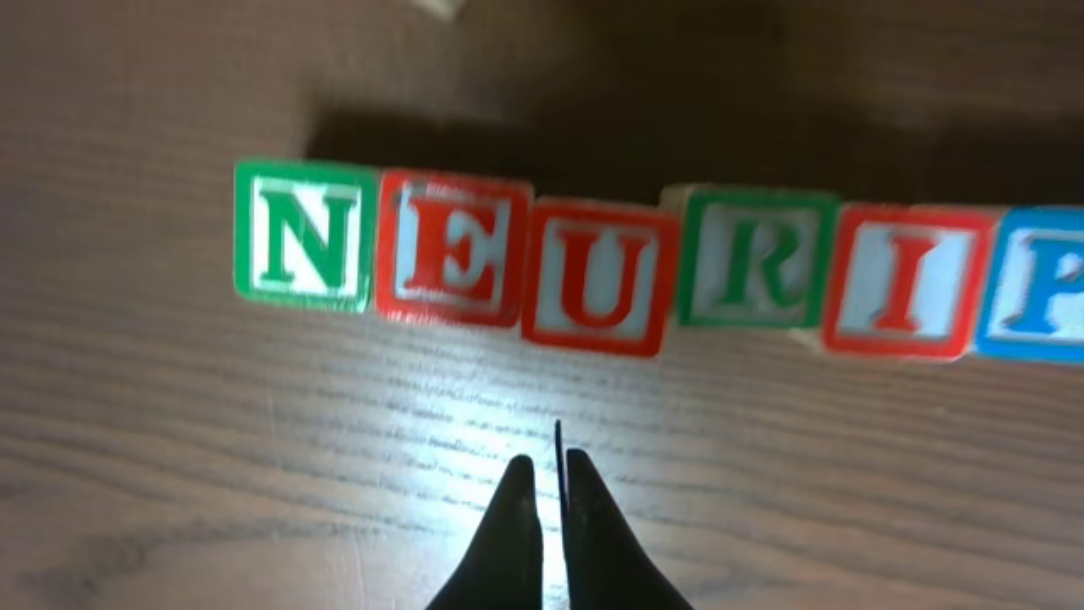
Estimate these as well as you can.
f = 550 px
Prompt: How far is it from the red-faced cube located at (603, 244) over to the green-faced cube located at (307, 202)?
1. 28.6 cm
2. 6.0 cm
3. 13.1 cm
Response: 2

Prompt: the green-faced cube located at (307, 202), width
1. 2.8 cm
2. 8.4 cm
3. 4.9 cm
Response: 1

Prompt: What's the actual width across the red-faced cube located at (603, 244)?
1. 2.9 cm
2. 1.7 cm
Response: 1

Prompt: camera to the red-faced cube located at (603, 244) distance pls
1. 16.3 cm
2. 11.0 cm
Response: 2

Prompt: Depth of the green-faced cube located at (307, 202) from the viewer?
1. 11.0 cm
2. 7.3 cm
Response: 1

